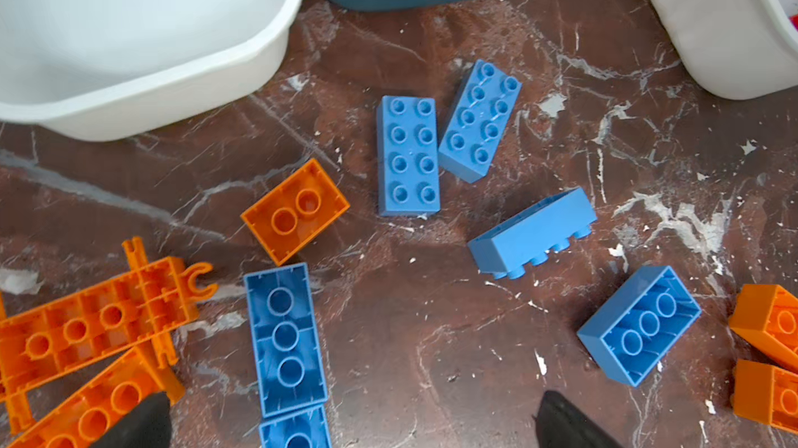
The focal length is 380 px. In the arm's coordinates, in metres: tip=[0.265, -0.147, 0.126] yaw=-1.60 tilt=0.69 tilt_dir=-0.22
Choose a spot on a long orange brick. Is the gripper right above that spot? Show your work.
Long orange brick: at (90, 420)
Where the gripper would land: (319, 354)
Error right in the image ~ -0.103 m
Error up in the image ~ -0.025 m
Image right, in the arm's axes = (cos(yaw), sin(yaw)) = (cos(-1.60), sin(-1.60)) = (-0.029, -1.000)
Image up, in the arm's axes = (-sin(yaw), cos(yaw)) = (1.000, -0.029)
Move = error right * image right + error up * image up = -0.103 * (-0.029, -1.000) + (-0.025) * (1.000, -0.029) = (-0.022, 0.104) m
Target = tip + move = (0.265, -0.147) + (-0.022, 0.104) = (0.243, -0.043) m
Length of the move = sqrt((-0.022)**2 + 0.104**2) = 0.106 m
Lined up (within 0.02 m)? 0.106 >= 0.02, so no
